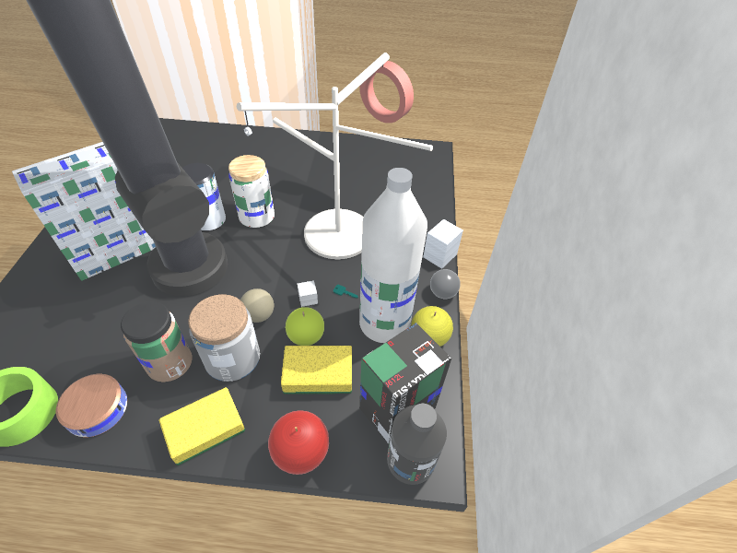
From the viewpoint of this photo, the box at (x=401, y=377) is 57.5 centimeters away.
The distance between the camera and the point at (x=508, y=384) comes out to 115.3 centimeters.
The estimated depth of the ball at (x=258, y=304) from the camera is 75.9 centimeters.
